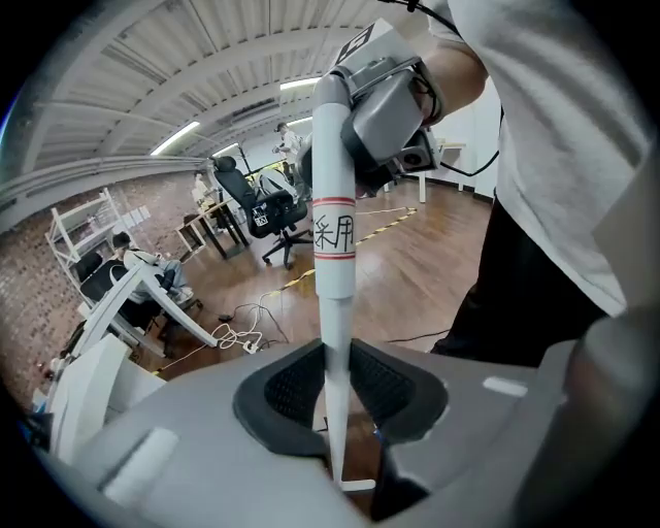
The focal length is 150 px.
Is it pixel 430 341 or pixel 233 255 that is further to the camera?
pixel 233 255

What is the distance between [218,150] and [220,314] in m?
6.56

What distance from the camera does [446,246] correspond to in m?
1.17

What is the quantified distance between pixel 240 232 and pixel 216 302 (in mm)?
1320

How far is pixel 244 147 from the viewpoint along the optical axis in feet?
15.21

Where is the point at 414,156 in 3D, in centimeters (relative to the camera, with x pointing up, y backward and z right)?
(11.1, -13.6, 8.5)

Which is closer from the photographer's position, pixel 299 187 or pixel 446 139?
pixel 446 139

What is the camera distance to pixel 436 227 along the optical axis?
143.2 cm

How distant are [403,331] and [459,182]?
2767 millimetres

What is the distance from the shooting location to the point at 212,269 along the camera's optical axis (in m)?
2.04

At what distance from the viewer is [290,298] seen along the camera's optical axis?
1.19 m

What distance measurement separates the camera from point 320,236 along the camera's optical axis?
0.09 m

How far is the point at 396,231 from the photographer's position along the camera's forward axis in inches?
61.28

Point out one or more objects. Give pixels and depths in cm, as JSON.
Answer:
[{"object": "white broom handle", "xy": [333, 237], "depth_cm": 9.6}]

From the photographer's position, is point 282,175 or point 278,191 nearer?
point 278,191

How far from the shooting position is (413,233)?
1.45 m

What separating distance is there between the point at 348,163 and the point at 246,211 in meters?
1.45

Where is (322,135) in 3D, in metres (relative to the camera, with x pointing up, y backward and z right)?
(0.060, -0.063, -0.005)
